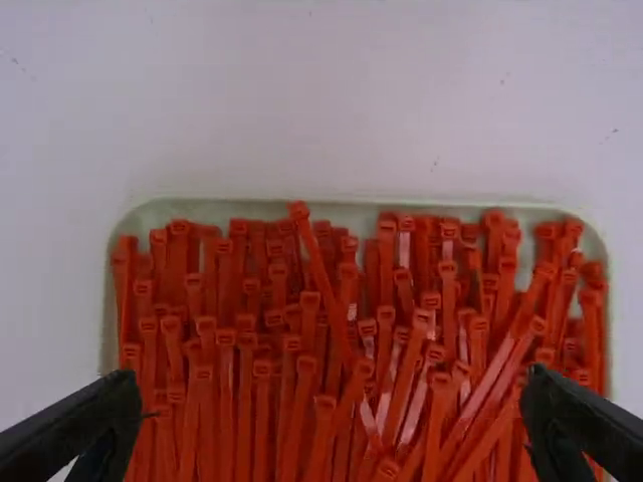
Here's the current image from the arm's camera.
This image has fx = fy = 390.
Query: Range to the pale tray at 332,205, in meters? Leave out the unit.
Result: 0.208
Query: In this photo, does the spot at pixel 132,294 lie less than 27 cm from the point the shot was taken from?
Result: Yes.
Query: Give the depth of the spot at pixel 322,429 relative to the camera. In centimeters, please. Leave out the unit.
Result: 18.3
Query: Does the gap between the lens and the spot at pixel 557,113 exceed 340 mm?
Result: No.
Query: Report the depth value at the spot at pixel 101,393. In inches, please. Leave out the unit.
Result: 3.1
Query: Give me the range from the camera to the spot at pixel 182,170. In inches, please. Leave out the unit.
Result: 8.4
